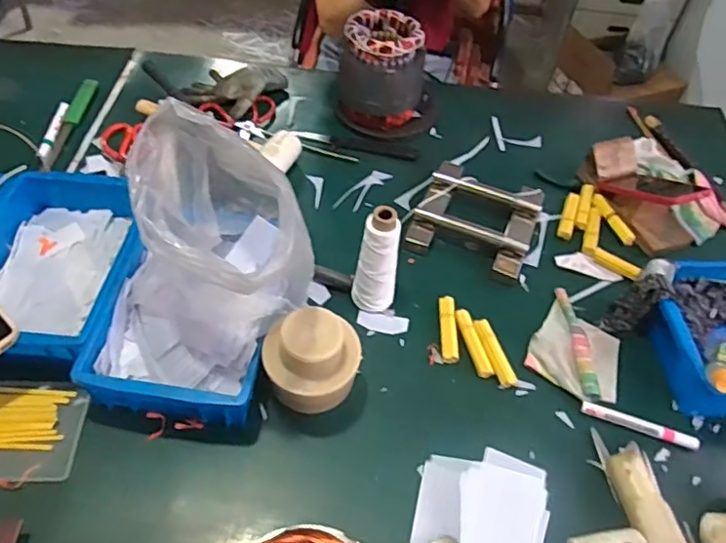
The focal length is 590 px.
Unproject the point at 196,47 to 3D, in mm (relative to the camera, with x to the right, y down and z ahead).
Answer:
(-752, -1015, 2632)

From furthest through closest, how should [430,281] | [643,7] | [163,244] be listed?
[643,7], [430,281], [163,244]

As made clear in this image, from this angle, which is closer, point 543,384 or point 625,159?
point 543,384

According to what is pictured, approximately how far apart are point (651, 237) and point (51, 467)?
0.902 metres

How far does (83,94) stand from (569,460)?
1.010 meters

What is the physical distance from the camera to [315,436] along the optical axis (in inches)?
28.66

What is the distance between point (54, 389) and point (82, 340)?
0.351 feet

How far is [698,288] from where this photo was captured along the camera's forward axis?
0.828 m

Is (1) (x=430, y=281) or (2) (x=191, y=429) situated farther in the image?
(1) (x=430, y=281)

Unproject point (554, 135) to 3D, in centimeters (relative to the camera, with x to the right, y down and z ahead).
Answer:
(36.5, -25.8, 111.5)

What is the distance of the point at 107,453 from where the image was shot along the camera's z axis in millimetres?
688

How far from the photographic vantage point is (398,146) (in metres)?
1.062

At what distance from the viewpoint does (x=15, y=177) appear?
85.9cm

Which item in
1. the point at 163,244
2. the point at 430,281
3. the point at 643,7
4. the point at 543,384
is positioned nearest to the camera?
the point at 163,244

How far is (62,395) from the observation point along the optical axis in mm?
730

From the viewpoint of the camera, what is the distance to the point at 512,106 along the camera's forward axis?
1.185 m

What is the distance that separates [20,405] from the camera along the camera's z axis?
2.333 ft

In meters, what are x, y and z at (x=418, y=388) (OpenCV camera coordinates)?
(0.072, 0.153, 0.767)

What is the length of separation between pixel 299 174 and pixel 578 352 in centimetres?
52.4

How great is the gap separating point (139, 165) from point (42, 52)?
2.313ft

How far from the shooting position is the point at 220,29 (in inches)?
103.10

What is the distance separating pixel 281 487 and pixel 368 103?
674 mm

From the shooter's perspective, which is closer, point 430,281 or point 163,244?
point 163,244
